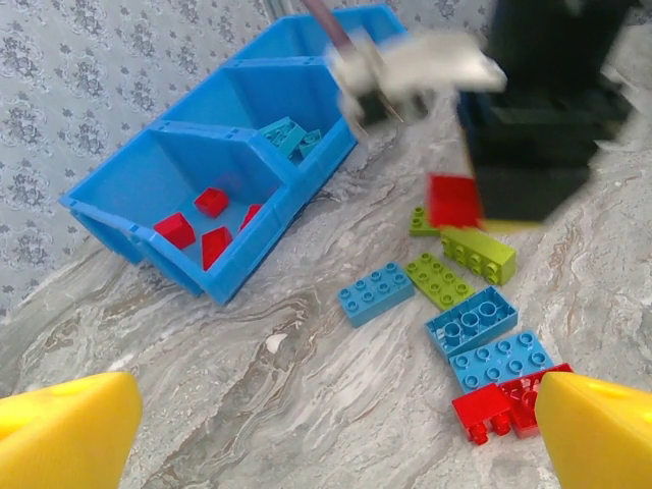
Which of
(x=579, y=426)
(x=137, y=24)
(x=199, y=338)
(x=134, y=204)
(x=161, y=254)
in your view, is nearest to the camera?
(x=579, y=426)

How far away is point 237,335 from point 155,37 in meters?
0.553

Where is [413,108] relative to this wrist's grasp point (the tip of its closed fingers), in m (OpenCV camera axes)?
(0.039, -0.102, 0.103)

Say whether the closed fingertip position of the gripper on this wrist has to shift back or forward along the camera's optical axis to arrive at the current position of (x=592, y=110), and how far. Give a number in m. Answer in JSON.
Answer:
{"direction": "forward", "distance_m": 0.074}

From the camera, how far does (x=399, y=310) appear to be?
14.10 inches

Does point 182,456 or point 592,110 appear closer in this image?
point 592,110

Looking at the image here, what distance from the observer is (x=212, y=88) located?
0.581m

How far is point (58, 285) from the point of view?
55.1 centimetres

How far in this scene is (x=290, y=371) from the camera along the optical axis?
0.352m

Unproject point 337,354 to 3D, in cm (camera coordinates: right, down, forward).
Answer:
(0.6, 9.5, 34.9)

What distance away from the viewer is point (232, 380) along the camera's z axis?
0.364 metres

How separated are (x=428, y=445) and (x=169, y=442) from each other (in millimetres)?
220

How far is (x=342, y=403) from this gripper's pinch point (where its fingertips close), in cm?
24.3

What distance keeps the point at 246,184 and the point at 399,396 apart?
1.005 ft

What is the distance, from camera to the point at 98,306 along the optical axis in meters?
0.495

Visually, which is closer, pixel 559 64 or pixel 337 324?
pixel 559 64

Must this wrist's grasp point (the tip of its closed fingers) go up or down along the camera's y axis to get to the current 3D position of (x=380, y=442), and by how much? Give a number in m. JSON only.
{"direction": "down", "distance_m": 0.109}

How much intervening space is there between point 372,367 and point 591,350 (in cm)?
16.2

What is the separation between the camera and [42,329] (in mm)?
499

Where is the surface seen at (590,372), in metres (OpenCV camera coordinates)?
(0.182, 0.089, 0.277)

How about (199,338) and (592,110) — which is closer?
(592,110)

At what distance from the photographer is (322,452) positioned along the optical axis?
0.979ft

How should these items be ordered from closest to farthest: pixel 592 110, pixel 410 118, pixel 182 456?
pixel 592 110 → pixel 410 118 → pixel 182 456

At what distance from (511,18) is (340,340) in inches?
10.65

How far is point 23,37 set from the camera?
0.523 metres

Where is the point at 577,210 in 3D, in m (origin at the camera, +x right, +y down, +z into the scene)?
(0.229, -0.032, 0.368)

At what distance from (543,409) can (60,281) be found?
0.634 m
